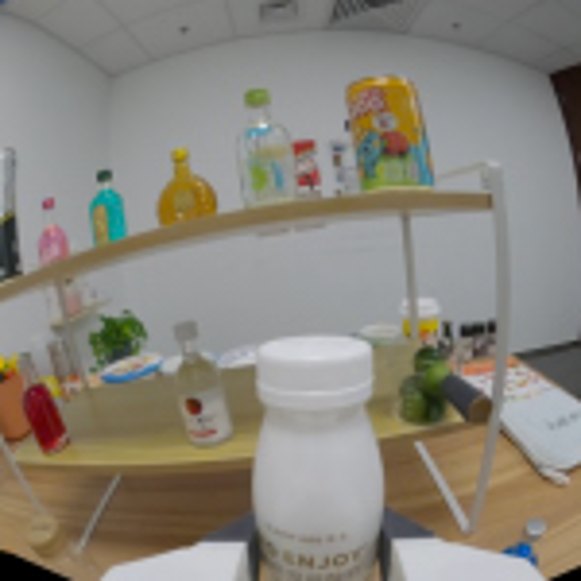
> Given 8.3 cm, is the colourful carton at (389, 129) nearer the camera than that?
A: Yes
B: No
B
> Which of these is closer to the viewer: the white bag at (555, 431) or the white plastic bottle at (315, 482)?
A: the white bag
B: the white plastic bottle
B
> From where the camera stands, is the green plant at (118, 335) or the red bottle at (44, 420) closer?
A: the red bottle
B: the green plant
A
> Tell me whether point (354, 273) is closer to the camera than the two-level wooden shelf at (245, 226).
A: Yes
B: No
B
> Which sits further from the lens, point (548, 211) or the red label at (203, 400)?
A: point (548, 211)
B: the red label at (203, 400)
A
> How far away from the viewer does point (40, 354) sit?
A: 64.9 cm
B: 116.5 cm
A
